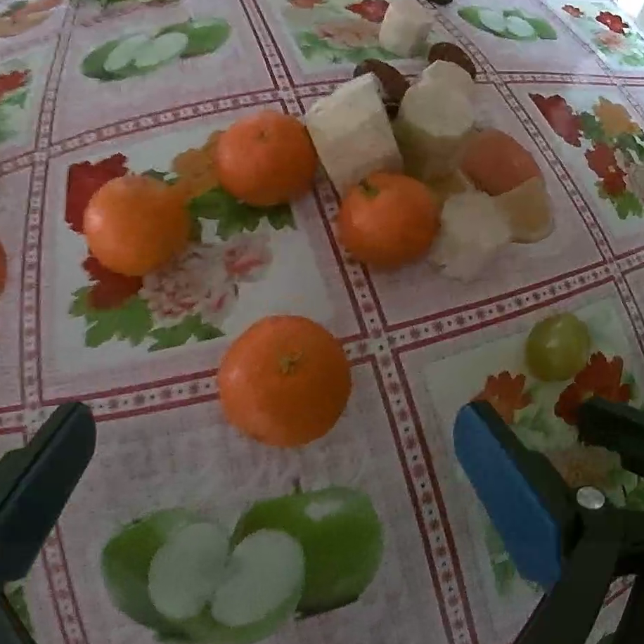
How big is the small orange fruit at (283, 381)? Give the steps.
Real size: about 3.4 cm
Edge pixels: (248, 435), (321, 326)
Apparent size = sqrt((321 - 248)^2 + (435 - 326)^2) = 131 px
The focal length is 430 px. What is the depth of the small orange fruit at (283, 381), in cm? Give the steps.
Depth = focal length * real size / apparent size = 430 * 3.4 / 131 = 11.2 cm
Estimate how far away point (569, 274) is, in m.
0.15
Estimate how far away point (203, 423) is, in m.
0.13
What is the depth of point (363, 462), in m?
0.12
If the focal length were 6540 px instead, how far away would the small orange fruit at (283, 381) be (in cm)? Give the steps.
Depth = focal length * real size / apparent size = 6540 * 3.4 / 131 = 169.7 cm
